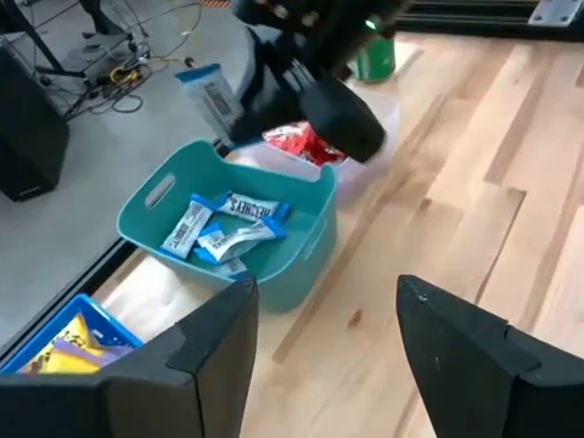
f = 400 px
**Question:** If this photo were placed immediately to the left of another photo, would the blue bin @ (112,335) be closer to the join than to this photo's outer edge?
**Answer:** no

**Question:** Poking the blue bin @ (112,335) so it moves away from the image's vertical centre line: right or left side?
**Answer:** right

